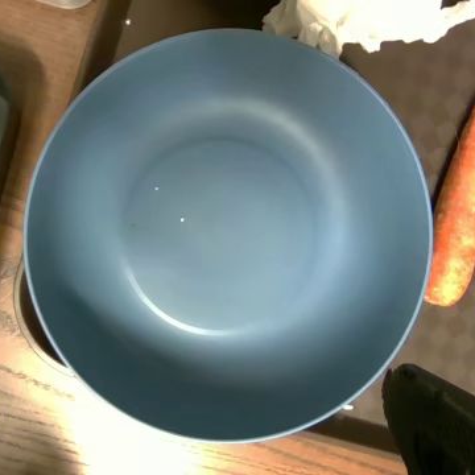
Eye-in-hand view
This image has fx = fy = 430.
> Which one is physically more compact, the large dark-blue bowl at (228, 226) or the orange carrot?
the orange carrot
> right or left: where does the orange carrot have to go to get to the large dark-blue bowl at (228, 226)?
left
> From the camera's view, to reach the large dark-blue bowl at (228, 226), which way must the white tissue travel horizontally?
left
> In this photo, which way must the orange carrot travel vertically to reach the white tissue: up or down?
up
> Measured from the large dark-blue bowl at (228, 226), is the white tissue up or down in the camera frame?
up
